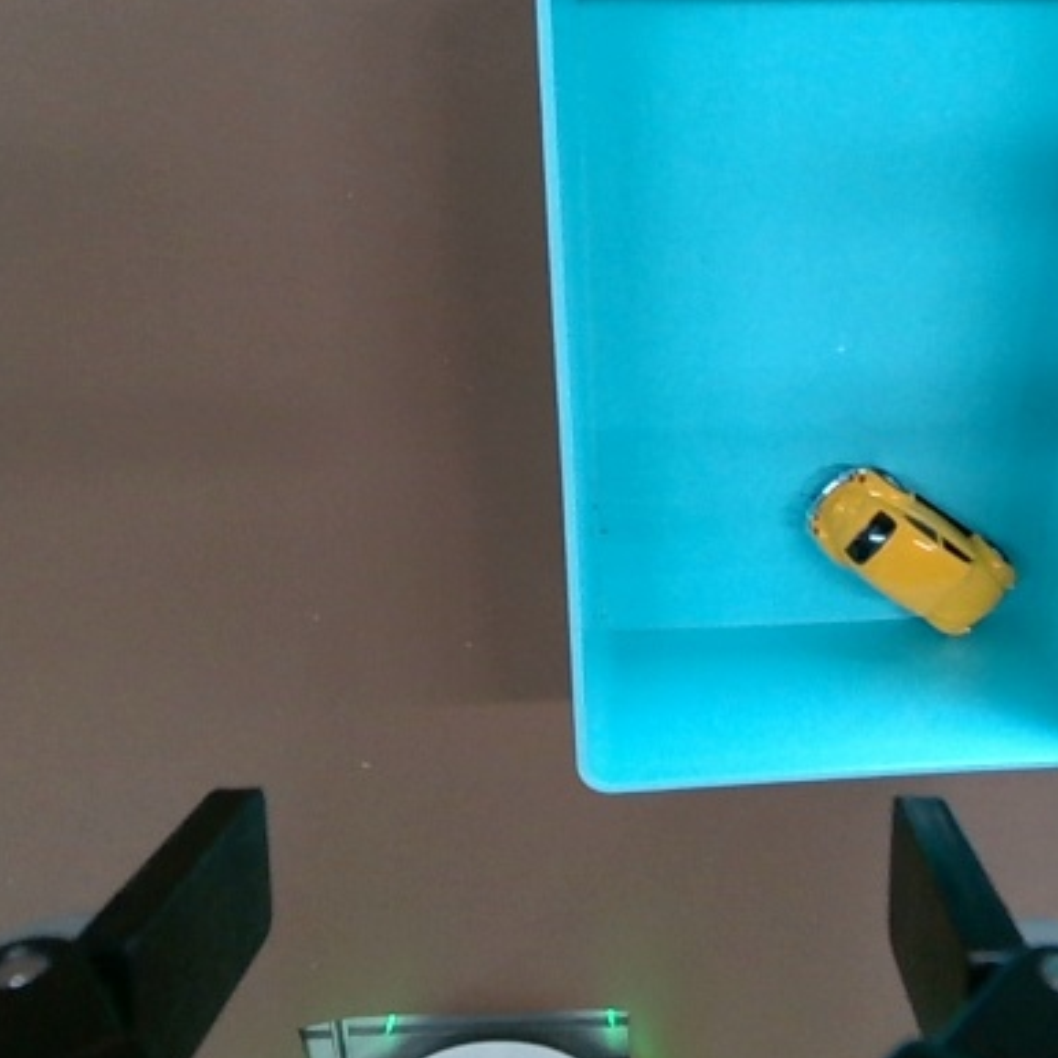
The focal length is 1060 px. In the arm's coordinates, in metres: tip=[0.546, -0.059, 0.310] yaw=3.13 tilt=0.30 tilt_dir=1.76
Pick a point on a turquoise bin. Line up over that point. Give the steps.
Turquoise bin: at (911, 209)
Going straight down, the gripper lands at: (581, 316)
Gap right in the image ≈ 0.139 m
Gap up in the image ≈ 0.031 m
Image right, in the arm's axes = (cos(yaw), sin(yaw)) = (cos(3.13), sin(3.13)) = (-1.000, 0.012)
Image up, in the arm's axes = (-sin(yaw), cos(yaw)) = (-0.012, -1.000)
Move = gap right × image right + gap up × image up = 0.139 × (-1.000, 0.012) + 0.031 × (-0.012, -1.000) = (-0.139, -0.029) m
Goal = tip + move = (0.546, -0.059) + (-0.139, -0.029) = (0.407, -0.088) m
Distance to move = √((-0.139)² + (-0.029)²) = 0.142 m
Lined up before moving (within 0.02 m)? 0.142 ≥ 0.02, so no
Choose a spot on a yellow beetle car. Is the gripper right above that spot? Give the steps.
Yellow beetle car: at (892, 538)
Going straight down, the gripper lands at: (581, 316)
Gap right in the image ≈ 0.133 m
Gap up in the image ≈ -0.107 m
Image right, in the arm's axes = (cos(yaw), sin(yaw)) = (cos(3.13), sin(3.13)) = (-1.000, 0.012)
Image up, in the arm's axes = (-sin(yaw), cos(yaw)) = (-0.012, -1.000)
Move = gap right × image right + gap up × image up = 0.133 × (-1.000, 0.012) + (-0.107) × (-0.012, -1.000) = (-0.132, 0.109) m
Goal = tip + move = (0.546, -0.059) + (-0.132, 0.109) = (0.414, 0.050) m
Distance to move = √((-0.132)² + 0.109²) = 0.171 m
Lined up (within 0.02 m)? 0.171 ≥ 0.02, so no
